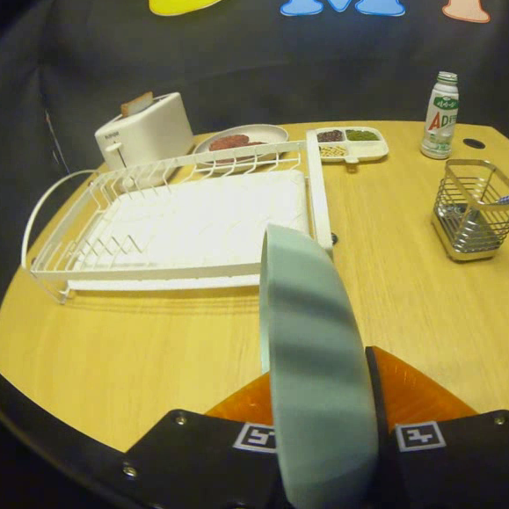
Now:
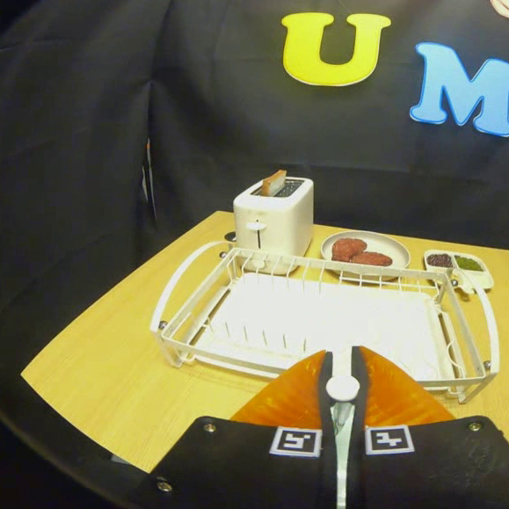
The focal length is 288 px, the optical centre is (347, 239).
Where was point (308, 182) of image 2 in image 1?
[173, 95]
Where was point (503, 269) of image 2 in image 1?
[407, 137]
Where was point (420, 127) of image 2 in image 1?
[295, 20]
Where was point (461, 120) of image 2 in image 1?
[340, 7]
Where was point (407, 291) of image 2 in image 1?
[274, 171]
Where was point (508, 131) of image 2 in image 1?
[399, 11]
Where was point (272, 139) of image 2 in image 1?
[147, 70]
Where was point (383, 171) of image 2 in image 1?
[261, 68]
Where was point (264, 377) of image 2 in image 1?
[126, 288]
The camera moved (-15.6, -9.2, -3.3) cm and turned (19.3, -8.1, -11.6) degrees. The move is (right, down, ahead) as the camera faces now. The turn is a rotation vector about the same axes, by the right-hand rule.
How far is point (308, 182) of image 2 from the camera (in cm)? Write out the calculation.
Same point in image 1: (173, 95)
Lens distortion: too large to triangulate
Depth ≈ 66.1 cm
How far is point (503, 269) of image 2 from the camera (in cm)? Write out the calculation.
Same point in image 1: (407, 137)
Lens distortion: too large to triangulate
Depth ≈ 70.3 cm
